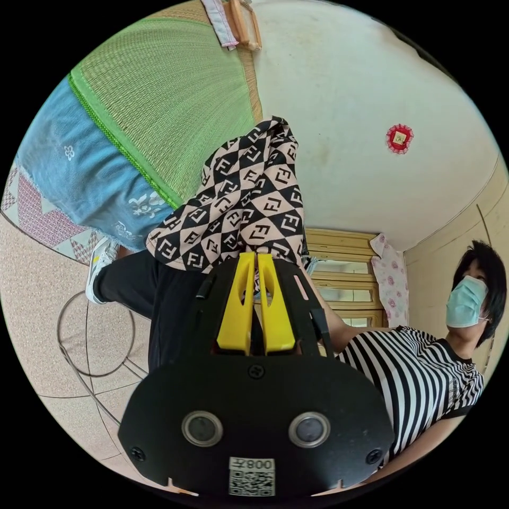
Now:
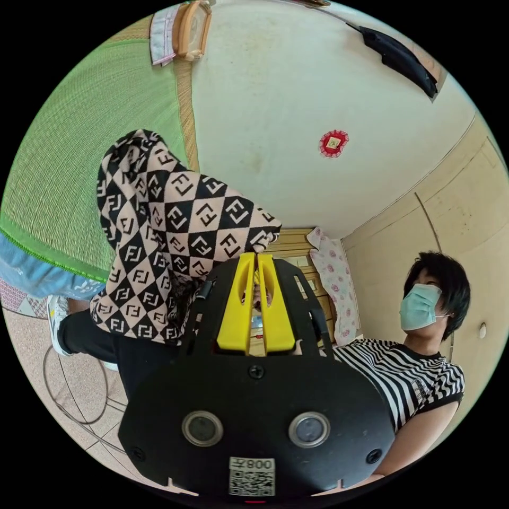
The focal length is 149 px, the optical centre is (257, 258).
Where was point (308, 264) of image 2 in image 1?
[368, 272]
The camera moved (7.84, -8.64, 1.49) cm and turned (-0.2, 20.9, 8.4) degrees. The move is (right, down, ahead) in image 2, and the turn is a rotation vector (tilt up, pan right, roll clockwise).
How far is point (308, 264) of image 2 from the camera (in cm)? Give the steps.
Match in image 1: (368, 272)
Lens distortion: too large to triangulate
Depth ≈ 213.3 cm
